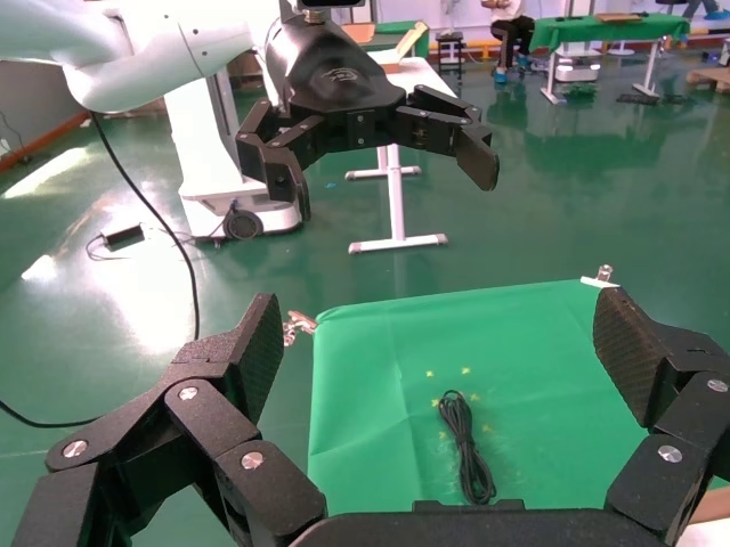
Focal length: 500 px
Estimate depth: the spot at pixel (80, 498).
79 millimetres.
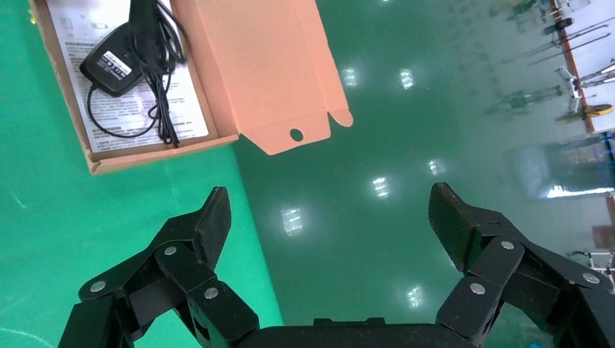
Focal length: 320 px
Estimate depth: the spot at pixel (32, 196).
325 millimetres.
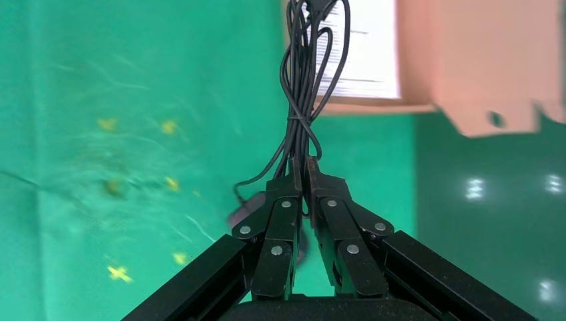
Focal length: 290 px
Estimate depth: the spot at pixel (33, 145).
247 millimetres.
